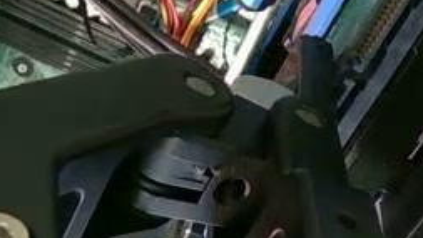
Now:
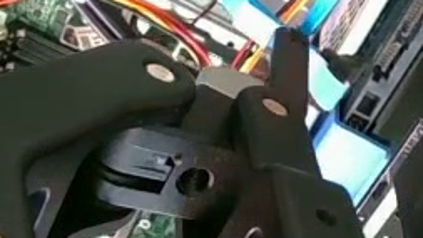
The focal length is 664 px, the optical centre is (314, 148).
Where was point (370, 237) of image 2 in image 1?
hidden
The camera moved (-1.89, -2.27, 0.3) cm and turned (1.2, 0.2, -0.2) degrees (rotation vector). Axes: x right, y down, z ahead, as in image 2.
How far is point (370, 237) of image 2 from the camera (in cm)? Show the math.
Match in image 1: hidden, so can't triangulate
Estimated depth ≈ 23.4 cm
